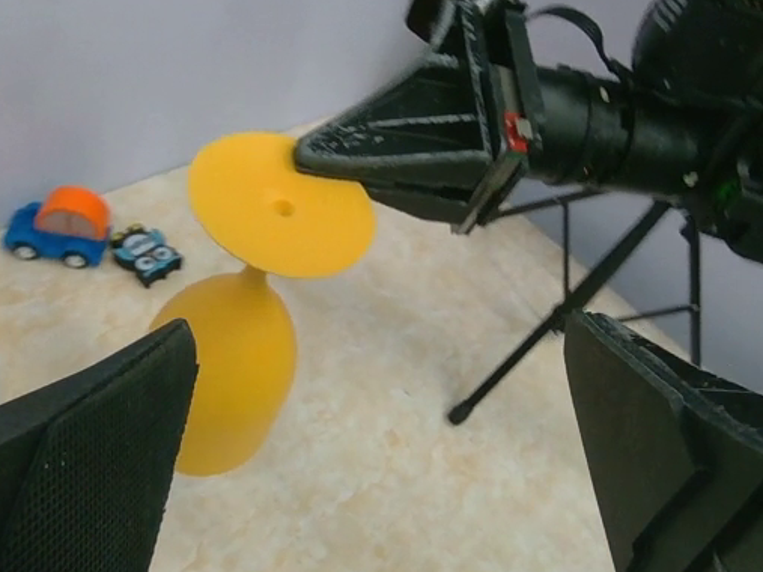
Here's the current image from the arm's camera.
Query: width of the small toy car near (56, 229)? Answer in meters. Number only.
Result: 0.102
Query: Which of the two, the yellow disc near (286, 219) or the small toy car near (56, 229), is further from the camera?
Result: small toy car
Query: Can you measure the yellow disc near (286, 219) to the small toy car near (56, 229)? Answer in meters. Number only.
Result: 0.493
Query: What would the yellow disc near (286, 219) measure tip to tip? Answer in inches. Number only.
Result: 2.9
